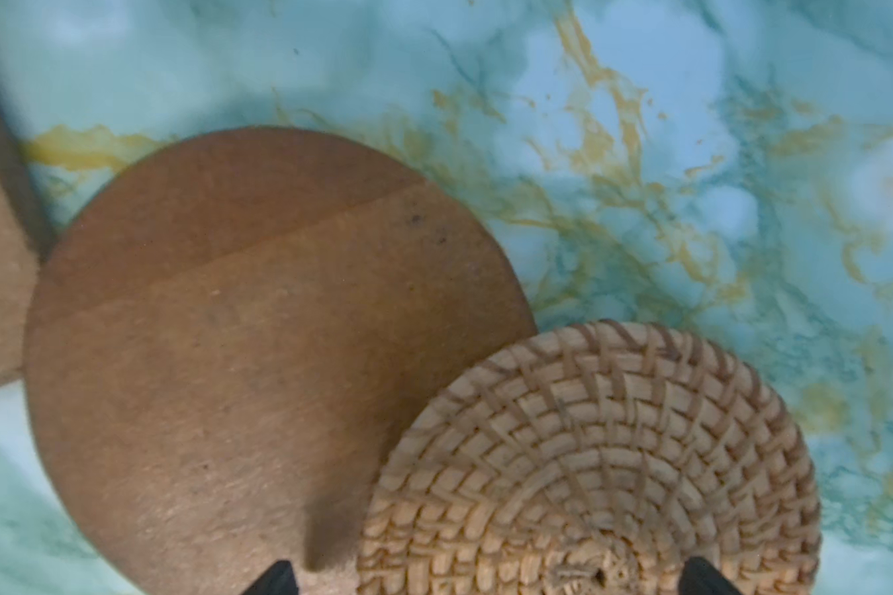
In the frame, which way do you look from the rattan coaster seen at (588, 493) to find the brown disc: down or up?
up
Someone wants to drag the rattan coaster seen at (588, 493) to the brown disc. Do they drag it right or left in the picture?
left
